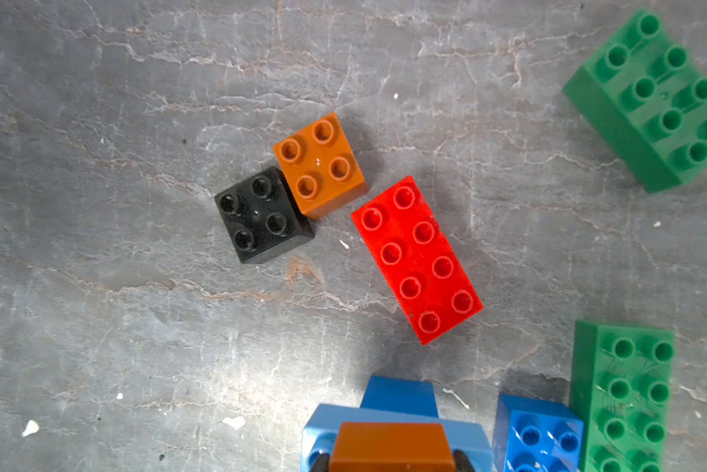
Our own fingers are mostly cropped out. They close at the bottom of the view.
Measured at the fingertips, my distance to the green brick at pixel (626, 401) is 111 mm.
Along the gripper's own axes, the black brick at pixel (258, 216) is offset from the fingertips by 60 mm to the left, 49 mm up and 77 mm forward.
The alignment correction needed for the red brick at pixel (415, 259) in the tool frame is 10 mm to the right and 34 mm up.
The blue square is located 77 mm from the end effector's fingertips.
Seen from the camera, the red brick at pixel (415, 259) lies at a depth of 140 mm.
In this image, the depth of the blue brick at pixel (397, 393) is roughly 146 mm.
